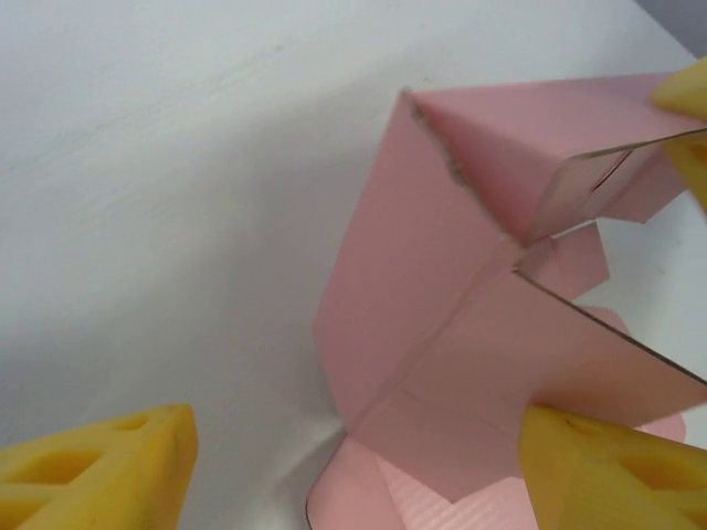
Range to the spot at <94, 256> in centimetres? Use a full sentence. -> The z-distance from the camera to the spot at <94, 256> is 15.7 cm.
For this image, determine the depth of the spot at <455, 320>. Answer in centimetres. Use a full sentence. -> The distance from the camera to the spot at <455, 320> is 8.5 cm.
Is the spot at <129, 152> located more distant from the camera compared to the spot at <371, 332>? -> yes
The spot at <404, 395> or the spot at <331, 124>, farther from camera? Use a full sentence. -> In this photo, of the spot at <404, 395> and the spot at <331, 124>, the more distant one is the spot at <331, 124>.
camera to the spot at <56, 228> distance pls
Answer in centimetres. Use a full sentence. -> The estimated depth of the spot at <56, 228> from the camera is 15.7 cm.
